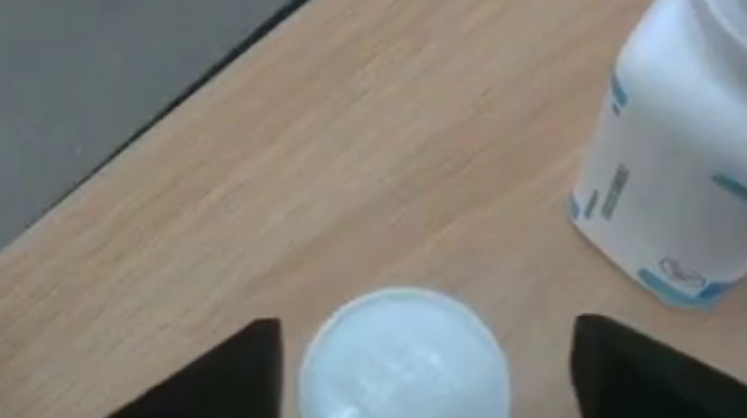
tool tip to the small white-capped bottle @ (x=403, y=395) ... 0.03 m
